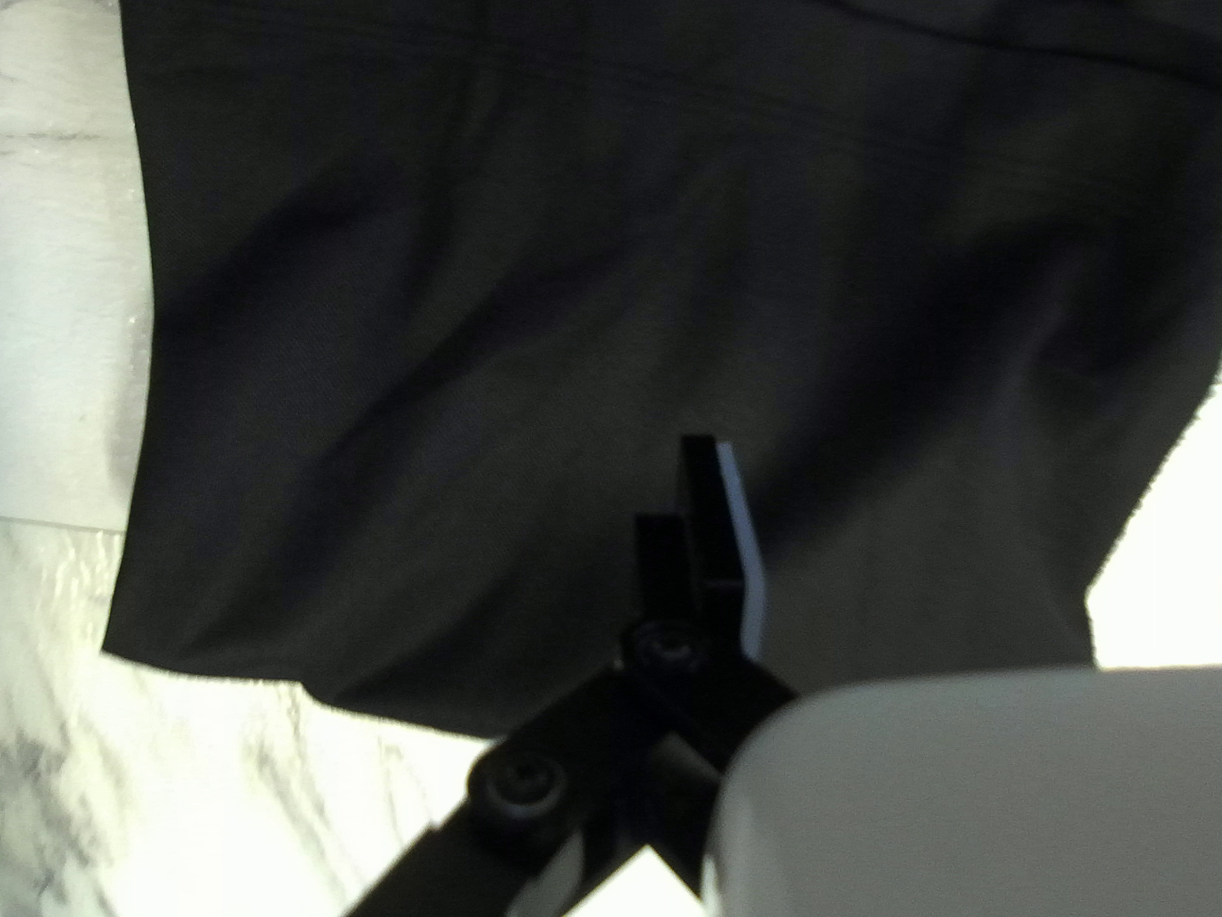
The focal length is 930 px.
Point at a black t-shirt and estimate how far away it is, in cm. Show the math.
Location: (849, 233)
Endpoints: (153, 367), (1216, 367)
Size in the image = 1216 - 153 = 1063 px
Physical size ≈ 25.3 cm
Depth = focal length * physical size / size in the image = 930 * 25.3 / 1063 = 22.1 cm
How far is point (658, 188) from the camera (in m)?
0.203
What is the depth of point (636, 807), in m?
0.105
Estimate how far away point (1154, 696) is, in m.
0.080
